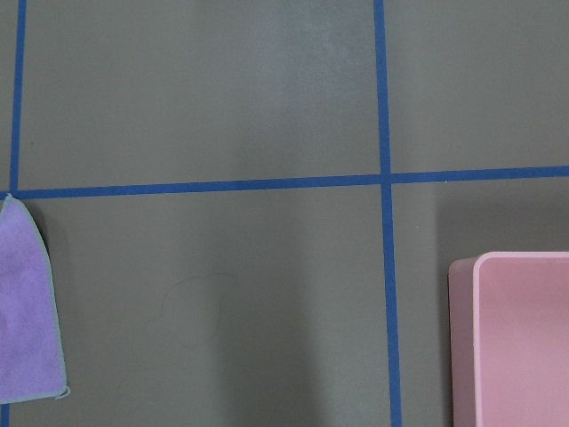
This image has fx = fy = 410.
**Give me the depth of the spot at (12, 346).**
approximately 0.436 m

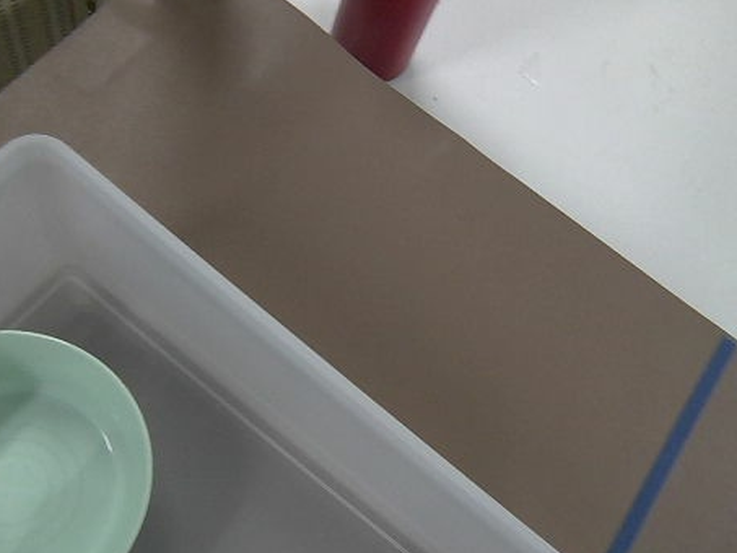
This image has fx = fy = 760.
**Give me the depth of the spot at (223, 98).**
approximately 0.420 m

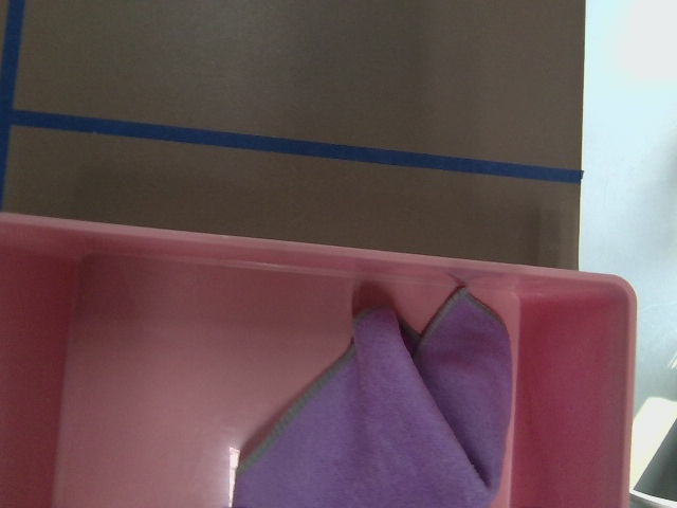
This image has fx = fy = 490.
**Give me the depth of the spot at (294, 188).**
approximately 0.338 m

